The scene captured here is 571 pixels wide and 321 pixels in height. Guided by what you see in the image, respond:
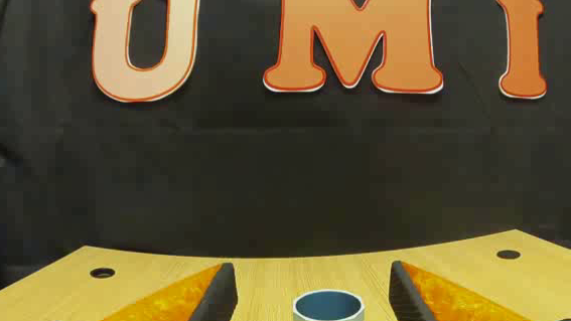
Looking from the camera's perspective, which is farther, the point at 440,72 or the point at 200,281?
the point at 440,72

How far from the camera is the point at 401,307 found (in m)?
0.116

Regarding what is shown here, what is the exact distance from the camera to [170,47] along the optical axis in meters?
0.655

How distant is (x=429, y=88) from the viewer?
2.123 ft

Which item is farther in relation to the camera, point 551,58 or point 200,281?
point 551,58

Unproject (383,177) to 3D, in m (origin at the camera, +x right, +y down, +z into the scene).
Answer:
(0.215, 0.045, 0.687)

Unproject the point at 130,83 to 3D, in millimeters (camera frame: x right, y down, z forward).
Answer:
(-363, -197, 667)

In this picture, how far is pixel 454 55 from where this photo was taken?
639mm

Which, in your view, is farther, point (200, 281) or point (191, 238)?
point (191, 238)

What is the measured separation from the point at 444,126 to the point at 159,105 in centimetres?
65.0

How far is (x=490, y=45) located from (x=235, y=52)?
24.36 inches

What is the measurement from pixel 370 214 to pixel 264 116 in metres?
0.339

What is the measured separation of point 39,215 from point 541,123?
1416mm

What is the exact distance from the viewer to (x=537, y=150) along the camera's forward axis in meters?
0.652

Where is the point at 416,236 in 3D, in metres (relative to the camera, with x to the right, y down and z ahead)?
(0.303, 0.208, 0.693)

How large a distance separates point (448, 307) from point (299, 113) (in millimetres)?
610

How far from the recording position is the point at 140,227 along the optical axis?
714mm

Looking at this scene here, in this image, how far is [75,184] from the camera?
709 millimetres

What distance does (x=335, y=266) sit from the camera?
63.0 centimetres

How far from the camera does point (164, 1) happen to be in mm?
646

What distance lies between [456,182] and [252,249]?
50.5 cm
